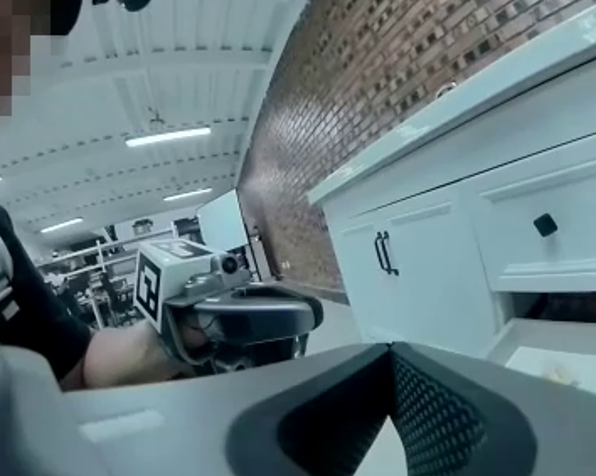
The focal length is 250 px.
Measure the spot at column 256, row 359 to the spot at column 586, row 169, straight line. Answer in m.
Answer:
0.452 m or so.
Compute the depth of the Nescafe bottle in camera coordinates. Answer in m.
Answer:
I can't spot any Nescafe bottle.
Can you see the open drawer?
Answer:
Yes.
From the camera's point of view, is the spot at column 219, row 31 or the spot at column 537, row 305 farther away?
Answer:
The spot at column 219, row 31 is the more distant one.
